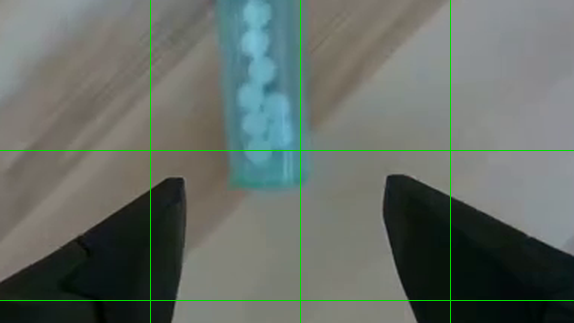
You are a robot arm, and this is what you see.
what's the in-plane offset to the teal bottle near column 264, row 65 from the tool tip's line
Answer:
left 0 cm, up 2 cm
